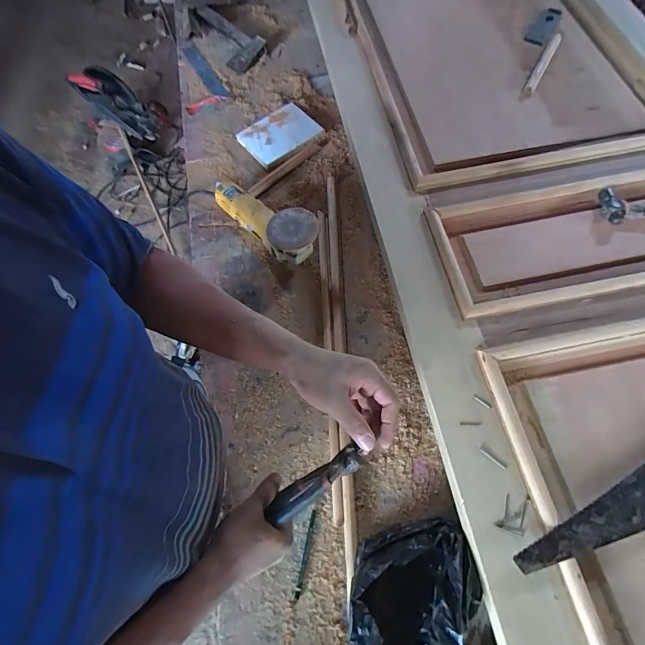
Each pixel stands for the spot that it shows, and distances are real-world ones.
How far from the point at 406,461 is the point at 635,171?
691 millimetres

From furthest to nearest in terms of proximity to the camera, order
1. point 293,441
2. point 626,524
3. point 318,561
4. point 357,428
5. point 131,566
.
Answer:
1. point 293,441
2. point 318,561
3. point 626,524
4. point 357,428
5. point 131,566

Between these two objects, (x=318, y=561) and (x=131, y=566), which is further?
(x=318, y=561)

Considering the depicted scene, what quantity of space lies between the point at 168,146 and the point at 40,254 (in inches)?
90.95

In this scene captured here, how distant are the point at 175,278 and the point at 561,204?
0.694 m

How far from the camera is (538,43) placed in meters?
0.937

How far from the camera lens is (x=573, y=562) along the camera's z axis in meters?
0.458

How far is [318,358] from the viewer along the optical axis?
17.03 inches

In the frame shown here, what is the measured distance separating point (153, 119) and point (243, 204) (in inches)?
69.37

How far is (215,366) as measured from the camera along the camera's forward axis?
708mm

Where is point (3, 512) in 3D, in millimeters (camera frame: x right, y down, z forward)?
(-168, 100, 200)

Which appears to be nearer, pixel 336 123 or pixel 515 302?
pixel 515 302

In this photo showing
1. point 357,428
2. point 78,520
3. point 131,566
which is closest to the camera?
point 78,520

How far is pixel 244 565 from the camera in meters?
0.415

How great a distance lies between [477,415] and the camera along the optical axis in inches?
21.45

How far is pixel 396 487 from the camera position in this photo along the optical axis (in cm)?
59.8

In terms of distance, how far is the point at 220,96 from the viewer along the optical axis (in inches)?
41.41

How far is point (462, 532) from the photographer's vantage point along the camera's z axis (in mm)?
516

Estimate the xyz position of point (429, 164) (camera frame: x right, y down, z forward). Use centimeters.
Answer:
(21.9, -32.4, 77.7)

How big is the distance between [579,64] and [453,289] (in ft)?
2.335

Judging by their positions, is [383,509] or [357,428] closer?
[357,428]

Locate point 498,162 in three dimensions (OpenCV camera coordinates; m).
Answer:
(0.337, -0.306, 0.728)

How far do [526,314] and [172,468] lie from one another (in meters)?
0.550
